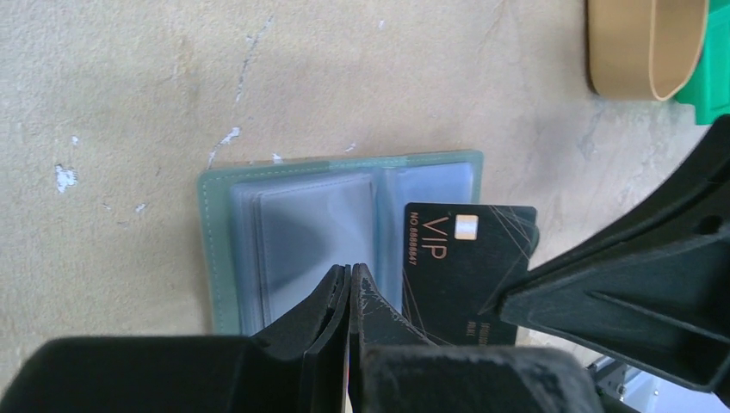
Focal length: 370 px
### What's the depth to point column 140, row 268? Reply in plain English.
The estimated depth of point column 140, row 268 from the camera is 135 millimeters.

### What's the depth to point column 3, row 190? Reply in plain English.
The estimated depth of point column 3, row 190 from the camera is 109 millimeters.

### What's the depth to point column 227, row 337? Reply in plain English.
The estimated depth of point column 227, row 337 from the camera is 33 millimeters.

### What's the depth to point column 694, row 255? Reply in plain English.
The estimated depth of point column 694, row 255 from the camera is 137 millimeters.

